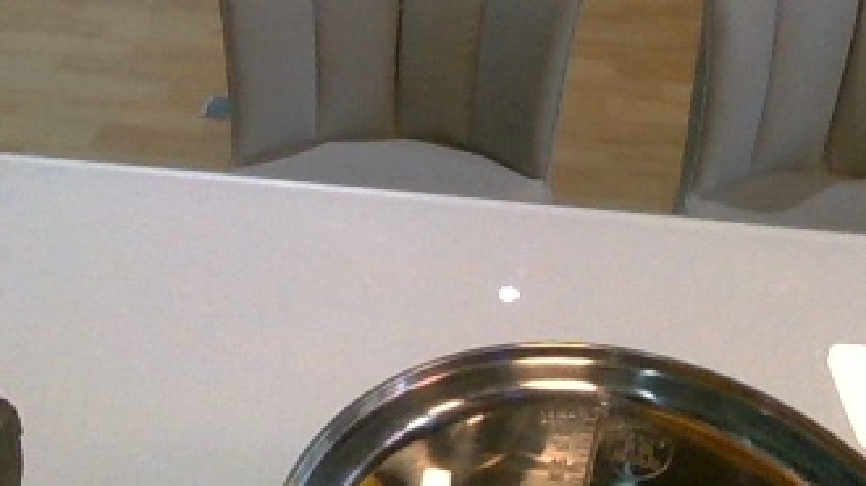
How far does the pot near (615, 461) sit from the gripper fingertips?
about 35.3 centimeters
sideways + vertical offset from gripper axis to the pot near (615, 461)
10.1 centimeters right, then 23.5 centimeters down
